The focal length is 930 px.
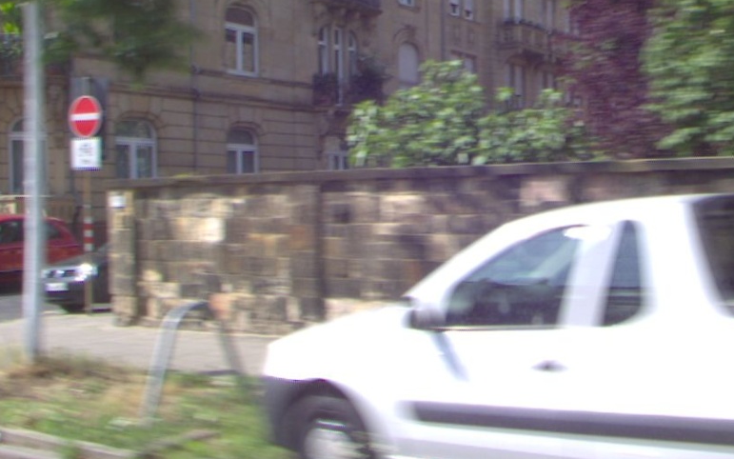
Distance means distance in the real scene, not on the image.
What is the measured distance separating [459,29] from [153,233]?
3011 cm

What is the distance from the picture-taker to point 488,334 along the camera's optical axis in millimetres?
4381

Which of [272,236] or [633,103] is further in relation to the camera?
[633,103]

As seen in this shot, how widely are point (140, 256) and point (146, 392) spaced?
5216 mm

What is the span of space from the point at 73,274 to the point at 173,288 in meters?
4.13

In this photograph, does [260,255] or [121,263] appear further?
[121,263]

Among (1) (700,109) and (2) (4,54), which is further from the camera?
(2) (4,54)

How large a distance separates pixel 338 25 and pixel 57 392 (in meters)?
27.8

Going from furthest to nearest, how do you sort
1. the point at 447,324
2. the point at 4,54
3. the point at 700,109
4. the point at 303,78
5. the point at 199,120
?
the point at 303,78 → the point at 199,120 → the point at 4,54 → the point at 700,109 → the point at 447,324

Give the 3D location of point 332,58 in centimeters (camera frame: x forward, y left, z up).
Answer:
(3385, 114, 590)

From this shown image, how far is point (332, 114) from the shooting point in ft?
108

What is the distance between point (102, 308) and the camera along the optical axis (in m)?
16.6

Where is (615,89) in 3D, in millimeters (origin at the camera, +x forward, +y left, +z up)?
(13974, -3829, 2060)

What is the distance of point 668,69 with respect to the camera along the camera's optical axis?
10.0 metres

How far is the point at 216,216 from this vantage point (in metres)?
11.5

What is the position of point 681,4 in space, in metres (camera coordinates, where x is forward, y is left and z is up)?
(9.83, -3.43, 2.36)

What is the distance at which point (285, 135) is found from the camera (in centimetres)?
3213

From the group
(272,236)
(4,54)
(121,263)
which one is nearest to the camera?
(272,236)

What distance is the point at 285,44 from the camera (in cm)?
3206

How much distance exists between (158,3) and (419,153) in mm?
7050

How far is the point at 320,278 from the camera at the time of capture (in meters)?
10.4

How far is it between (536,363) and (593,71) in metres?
10.5

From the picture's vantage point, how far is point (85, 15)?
7.25 m
